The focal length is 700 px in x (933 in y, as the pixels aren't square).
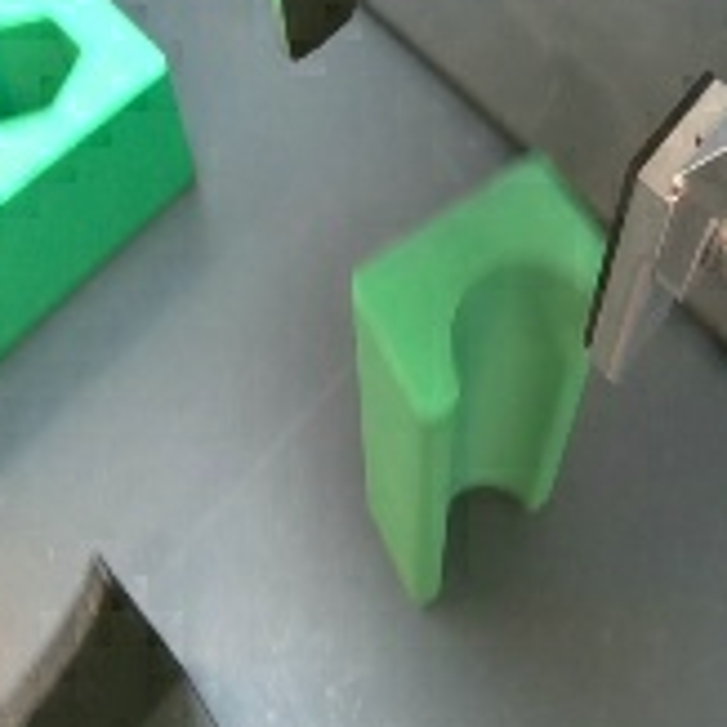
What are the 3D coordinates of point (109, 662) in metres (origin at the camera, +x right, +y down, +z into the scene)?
(-0.065, 0.057, 0.188)

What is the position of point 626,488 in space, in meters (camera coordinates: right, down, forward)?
(0.096, 0.034, 0.250)

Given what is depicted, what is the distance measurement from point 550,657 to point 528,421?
0.197ft

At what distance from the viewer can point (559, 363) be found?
0.19 metres

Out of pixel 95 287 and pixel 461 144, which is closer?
pixel 95 287

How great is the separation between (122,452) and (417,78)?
0.620ft

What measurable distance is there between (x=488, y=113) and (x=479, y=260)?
169 mm

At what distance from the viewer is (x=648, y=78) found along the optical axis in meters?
0.27

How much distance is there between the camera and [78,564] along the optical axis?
25.2 cm

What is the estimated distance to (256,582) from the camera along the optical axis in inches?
9.67

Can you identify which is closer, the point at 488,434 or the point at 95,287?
the point at 488,434

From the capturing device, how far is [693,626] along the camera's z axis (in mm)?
230

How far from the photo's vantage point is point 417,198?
1.014ft

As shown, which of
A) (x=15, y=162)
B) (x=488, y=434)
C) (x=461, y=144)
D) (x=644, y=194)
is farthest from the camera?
(x=461, y=144)

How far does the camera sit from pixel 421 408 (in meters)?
0.15

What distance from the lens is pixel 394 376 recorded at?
16.1 centimetres

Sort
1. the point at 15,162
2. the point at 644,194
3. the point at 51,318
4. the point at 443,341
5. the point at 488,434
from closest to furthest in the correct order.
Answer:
the point at 644,194 → the point at 443,341 → the point at 488,434 → the point at 15,162 → the point at 51,318

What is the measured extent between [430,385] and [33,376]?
191 millimetres

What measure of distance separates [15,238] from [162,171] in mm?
63

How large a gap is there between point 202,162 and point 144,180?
0.111 ft

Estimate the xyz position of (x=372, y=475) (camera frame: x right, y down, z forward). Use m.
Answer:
(0.003, 0.026, 0.226)

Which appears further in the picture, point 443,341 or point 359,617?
point 359,617

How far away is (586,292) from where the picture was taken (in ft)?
0.54
